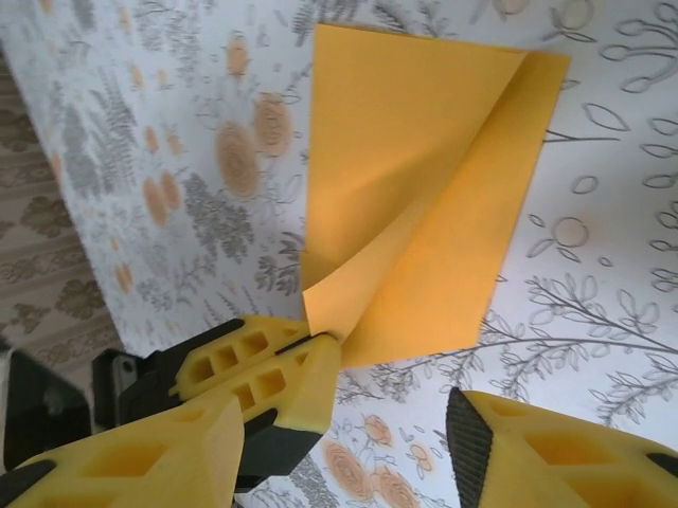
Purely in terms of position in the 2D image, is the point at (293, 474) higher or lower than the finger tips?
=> lower
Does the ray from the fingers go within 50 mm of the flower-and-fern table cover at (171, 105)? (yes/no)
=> no
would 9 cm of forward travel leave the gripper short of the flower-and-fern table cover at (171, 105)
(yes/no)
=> yes
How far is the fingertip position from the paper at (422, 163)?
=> 8.6 cm
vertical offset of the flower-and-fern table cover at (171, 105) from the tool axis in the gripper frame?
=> 4.7 cm up
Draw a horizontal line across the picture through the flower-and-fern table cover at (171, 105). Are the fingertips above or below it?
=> below
